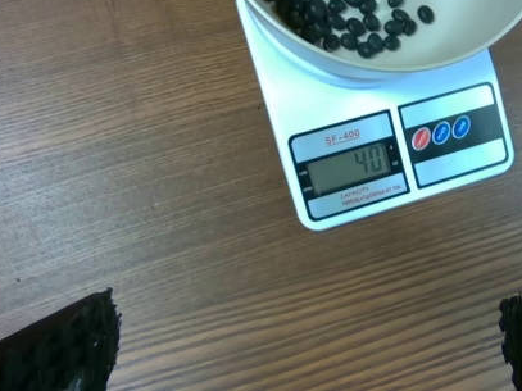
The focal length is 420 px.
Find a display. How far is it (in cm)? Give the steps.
Position in the image: (361, 164)
Edge pixels: (310, 180), (386, 157)
Size in the image = sqrt((386 - 310)**2 + (180 - 157)**2) = 79 px
Actual size ~ 5.1 cm
Depth = focal length * actual size / size in the image = 420 * 5.1 / 79 = 27.1 cm
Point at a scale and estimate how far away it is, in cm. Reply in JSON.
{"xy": [386, 142], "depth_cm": 26.6}
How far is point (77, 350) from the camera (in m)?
0.080
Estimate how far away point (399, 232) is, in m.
0.284
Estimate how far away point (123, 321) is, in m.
0.259
